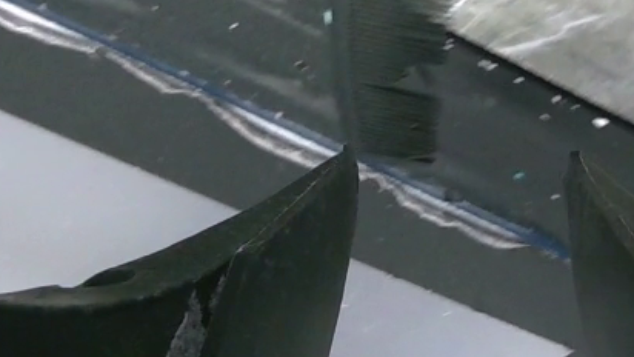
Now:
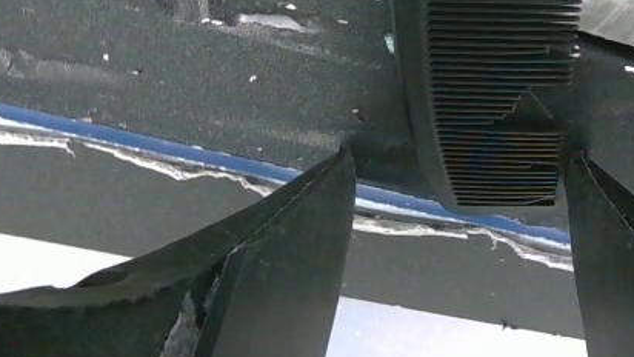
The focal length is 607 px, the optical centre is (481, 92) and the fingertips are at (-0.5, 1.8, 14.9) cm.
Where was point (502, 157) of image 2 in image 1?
[397, 119]
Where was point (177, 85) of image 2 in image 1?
[181, 22]
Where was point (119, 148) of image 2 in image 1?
[129, 60]
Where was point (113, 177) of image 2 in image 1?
[117, 84]
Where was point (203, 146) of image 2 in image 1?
[190, 72]
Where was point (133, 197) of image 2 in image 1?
[127, 103]
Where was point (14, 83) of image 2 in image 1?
[71, 1]
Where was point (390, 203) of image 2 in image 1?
[313, 141]
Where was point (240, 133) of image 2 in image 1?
[217, 66]
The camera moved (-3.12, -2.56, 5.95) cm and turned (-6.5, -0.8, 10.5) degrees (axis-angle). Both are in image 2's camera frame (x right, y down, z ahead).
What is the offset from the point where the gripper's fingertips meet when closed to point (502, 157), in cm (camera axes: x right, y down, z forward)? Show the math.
In image 1: (397, 119)
Lens distortion: small
Without the rotation = (397, 119) rotated by (6.5, 0.8, -10.5) degrees = (406, 65)
Shift in x = 406 - 502 = -96 px
Pixels from centre = 406 - 481 = -75 px
Depth = (focal length × move right - pixels from centre × move ahead) / shift = (607 × (-3.12) - (-75) × 5.95) / (-96) = (-1893.84 - (-446.25)) / (-96) = -1447.59 / (-96) = 15.1 cm
Right of the camera = (x - centre x) × depth / focal length = (502 - 481) × 15.1 / 607 = 0.5 cm
Down from the camera = (y - centre y) × depth / focal length = (157 - 92) × 15.1 / 607 = 1.6 cm
Offset = (right, down, depth) - fingertips = (0.5, 1.6, 15.1) - (-0.5, 1.8, 14.9) = (1.0, -0.2, 0.2) cm
If I closed now, would that point be between the fingertips? yes
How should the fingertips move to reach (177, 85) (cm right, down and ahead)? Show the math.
In image 1: (181, 22)
Lens distortion: small
Without the rotation = (181, 22) rotated by (6.5, 0.8, -10.5) degrees = (173, 8)
Shift in y = 8 - 85 = -77 px
Pixels from centre = 8 - 92 = -84 px
Depth = (focal length × move down - pixels from centre × move ahead) / shift = (607 × (-2.56) - (-84) × 5.95) / (-77) = (-1553.92 - (-499.8)) / (-77) = -1054.12 / (-77) = 13.7 cm
Right of the camera = (x - centre x) × depth / focal length = (177 - 481) × 13.7 / 607 = -6.9 cm
Down from the camera = (y - centre y) × depth / focal length = (85 - 92) × 13.7 / 607 = -0.2 cm
Offset = (right, down, depth) - fingertips = (-6.9, -0.2, 13.7) - (-0.5, 1.8, 14.9) = (-6.4, -2.0, -1.2) cm
If I closed now, would that point be between the fingertips? no
